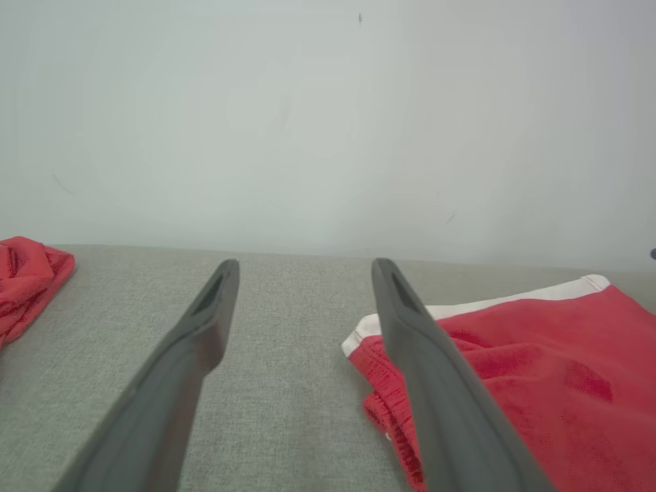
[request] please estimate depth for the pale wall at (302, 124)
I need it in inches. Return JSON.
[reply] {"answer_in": 17.1}
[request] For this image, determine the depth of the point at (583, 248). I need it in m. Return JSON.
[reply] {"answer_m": 0.562}
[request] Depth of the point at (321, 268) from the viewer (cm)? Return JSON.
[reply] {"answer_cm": 34.0}
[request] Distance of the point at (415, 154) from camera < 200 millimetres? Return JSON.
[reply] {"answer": false}
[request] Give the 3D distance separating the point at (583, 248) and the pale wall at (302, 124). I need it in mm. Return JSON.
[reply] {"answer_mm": 500}
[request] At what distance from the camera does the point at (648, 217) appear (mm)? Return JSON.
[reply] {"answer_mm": 546}
